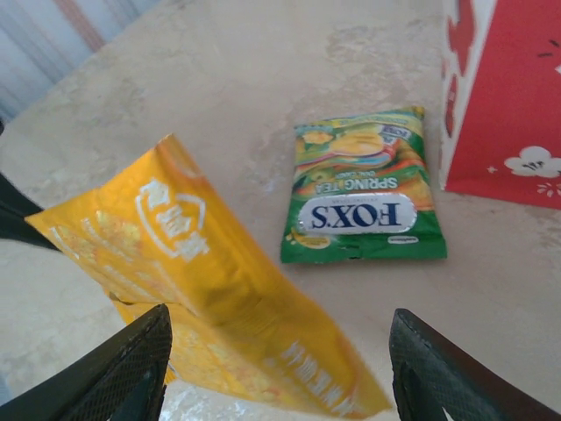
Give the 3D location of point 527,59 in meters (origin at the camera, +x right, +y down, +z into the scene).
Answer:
(0.139, -0.083, 0.191)

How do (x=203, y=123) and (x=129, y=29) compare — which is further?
(x=129, y=29)

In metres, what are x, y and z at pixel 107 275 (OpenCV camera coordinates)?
(-0.070, 0.028, 0.141)

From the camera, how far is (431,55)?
41.2 centimetres

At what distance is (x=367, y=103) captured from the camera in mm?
397

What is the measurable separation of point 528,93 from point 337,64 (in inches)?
11.11

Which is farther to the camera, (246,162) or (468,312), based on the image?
(246,162)

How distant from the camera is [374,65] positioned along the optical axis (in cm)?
43.0

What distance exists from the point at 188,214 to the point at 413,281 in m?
0.23

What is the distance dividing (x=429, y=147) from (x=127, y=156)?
376 mm

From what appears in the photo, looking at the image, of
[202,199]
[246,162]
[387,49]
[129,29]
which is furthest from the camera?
[129,29]

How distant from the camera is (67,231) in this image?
0.13 m

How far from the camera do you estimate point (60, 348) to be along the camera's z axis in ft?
1.08

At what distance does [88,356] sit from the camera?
6.9 cm

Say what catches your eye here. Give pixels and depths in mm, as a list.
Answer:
- yellow packet (202, 290): 105 mm
- bag (508, 115): 222 mm
- green packet (364, 188): 302 mm

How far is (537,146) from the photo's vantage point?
0.756ft

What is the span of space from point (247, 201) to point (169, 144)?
0.898 ft

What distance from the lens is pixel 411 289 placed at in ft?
0.89
